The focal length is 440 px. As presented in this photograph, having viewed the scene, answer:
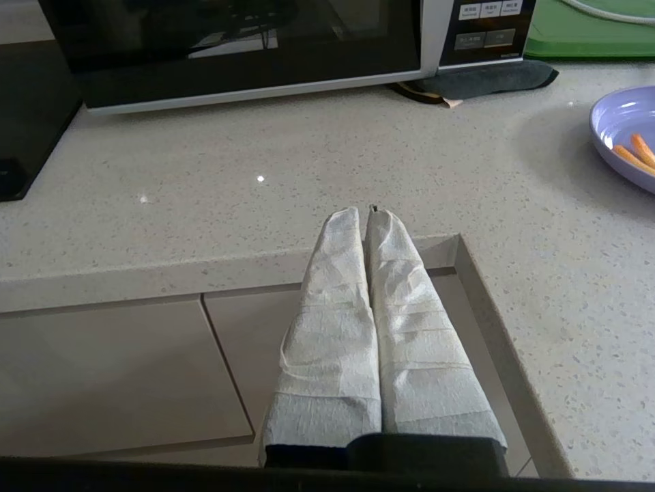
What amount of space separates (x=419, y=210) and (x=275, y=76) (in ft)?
0.702

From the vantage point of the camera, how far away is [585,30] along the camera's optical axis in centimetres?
56.3

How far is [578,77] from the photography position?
1.733 ft

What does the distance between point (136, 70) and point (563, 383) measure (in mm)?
448

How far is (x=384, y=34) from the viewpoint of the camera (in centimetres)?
44.7

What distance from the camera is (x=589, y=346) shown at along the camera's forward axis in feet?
0.920

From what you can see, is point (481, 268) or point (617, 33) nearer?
point (481, 268)

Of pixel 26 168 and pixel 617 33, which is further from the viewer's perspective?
pixel 617 33

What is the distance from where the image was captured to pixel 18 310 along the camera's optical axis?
1.105 feet

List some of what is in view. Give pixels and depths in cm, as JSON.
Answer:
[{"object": "dark cloth", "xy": [479, 78], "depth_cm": 49.3}]

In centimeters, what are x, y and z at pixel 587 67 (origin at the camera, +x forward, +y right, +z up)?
(54.6, 32.1, 22.1)

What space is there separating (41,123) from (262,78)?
257 millimetres

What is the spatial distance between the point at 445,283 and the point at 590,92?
31.4 cm

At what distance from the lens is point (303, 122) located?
18.89 inches

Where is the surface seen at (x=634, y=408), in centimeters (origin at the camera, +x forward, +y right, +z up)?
(25.2, 17.6, -9.3)

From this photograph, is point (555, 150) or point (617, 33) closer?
point (555, 150)

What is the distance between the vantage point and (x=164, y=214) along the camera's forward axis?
1.252 feet

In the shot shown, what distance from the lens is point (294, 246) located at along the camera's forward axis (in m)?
0.346
